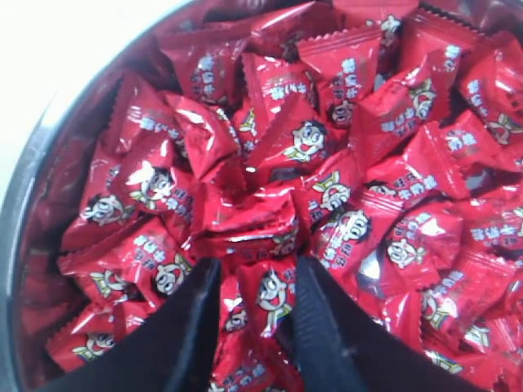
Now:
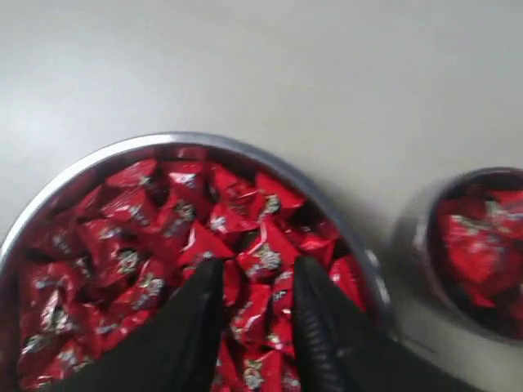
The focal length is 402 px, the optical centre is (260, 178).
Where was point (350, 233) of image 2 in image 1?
out of view
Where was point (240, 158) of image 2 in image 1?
out of view
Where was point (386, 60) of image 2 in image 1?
out of view
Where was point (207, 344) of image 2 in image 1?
on the gripper
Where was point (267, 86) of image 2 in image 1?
out of view
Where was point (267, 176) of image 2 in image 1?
out of view
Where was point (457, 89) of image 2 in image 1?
out of view
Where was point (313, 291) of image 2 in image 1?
on the gripper
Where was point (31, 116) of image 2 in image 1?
out of view
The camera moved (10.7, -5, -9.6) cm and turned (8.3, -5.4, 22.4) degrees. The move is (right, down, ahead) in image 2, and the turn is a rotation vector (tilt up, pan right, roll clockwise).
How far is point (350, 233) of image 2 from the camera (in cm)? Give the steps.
In image 1: out of view, so can't triangulate
Depth by eye ≈ 20.5 cm
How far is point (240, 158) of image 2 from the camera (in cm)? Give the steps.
In image 1: out of view, so can't triangulate
Depth by eye ≈ 22.8 cm
